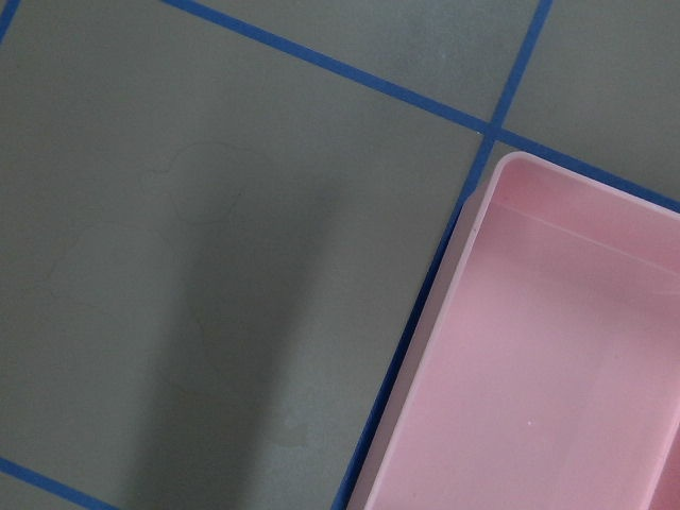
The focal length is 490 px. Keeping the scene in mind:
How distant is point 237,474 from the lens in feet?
1.269

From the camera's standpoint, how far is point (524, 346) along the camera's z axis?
1.272 feet

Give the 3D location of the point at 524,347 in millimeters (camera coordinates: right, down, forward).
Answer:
(144, 75, 388)

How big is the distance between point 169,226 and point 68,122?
11.8 centimetres

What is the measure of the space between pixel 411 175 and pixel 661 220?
0.173 meters

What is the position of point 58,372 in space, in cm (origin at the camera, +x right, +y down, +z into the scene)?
(-22.4, 9.5, 39.0)

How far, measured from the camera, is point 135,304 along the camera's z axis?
0.391 m

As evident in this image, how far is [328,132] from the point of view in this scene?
1.296 feet

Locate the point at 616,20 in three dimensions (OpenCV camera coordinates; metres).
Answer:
(0.224, -0.190, 0.398)

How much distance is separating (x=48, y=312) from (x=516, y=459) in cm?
38.9

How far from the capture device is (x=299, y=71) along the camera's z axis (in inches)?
15.62

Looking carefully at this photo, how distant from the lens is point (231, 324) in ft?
1.282

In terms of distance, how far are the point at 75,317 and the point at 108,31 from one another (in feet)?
0.763

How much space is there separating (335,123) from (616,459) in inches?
13.67

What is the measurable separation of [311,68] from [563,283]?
0.868 feet

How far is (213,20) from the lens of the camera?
15.69 inches

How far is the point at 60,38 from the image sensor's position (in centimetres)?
39.8

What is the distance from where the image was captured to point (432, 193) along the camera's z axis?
0.393 meters
